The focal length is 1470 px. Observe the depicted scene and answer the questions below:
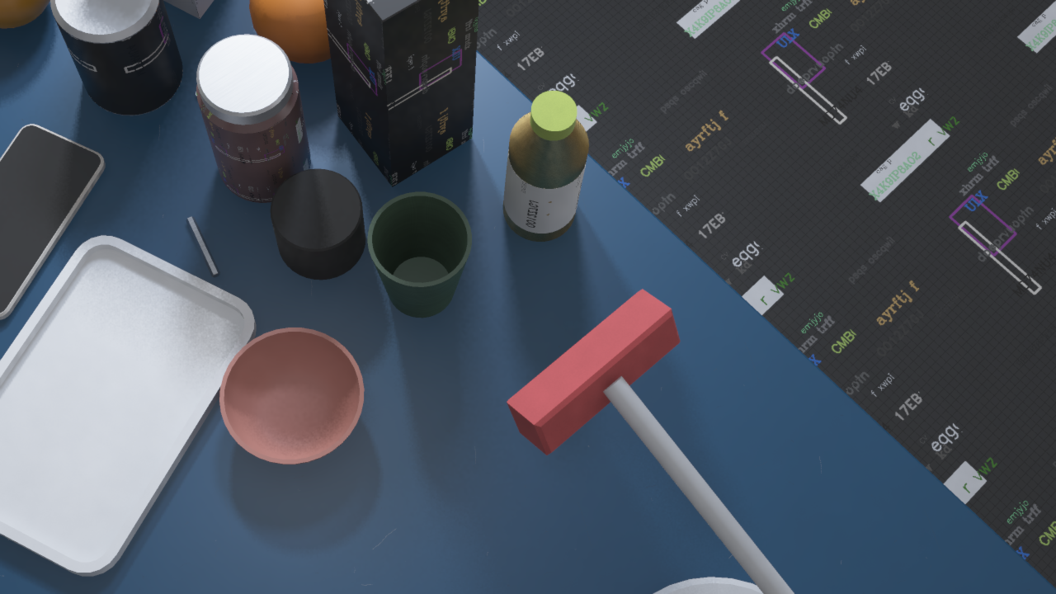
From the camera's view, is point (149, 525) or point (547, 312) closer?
point (149, 525)

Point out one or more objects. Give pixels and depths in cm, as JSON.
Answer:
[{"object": "can", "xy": [122, 52], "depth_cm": 101.7}, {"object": "cylinder", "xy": [318, 223], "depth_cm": 101.9}]

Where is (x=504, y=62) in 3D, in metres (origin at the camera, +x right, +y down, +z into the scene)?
(-0.034, -0.343, 2.153)

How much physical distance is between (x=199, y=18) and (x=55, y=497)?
384 millimetres

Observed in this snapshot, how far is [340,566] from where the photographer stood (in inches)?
38.77

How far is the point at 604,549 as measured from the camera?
0.999 m

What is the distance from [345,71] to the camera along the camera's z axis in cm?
101.9

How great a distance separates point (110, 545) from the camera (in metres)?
0.978

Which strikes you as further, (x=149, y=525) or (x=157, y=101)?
(x=157, y=101)

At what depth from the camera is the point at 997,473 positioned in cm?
196.2

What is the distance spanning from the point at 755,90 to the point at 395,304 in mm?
1236

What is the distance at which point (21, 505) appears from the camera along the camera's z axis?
3.230 ft

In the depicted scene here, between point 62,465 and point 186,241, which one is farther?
point 186,241

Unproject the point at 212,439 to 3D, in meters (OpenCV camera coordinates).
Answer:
(-0.217, 0.098, 1.012)

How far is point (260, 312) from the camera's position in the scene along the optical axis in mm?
1049

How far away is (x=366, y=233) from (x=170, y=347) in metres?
0.162

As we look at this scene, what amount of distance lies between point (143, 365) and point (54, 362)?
0.061 meters

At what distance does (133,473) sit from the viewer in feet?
3.271
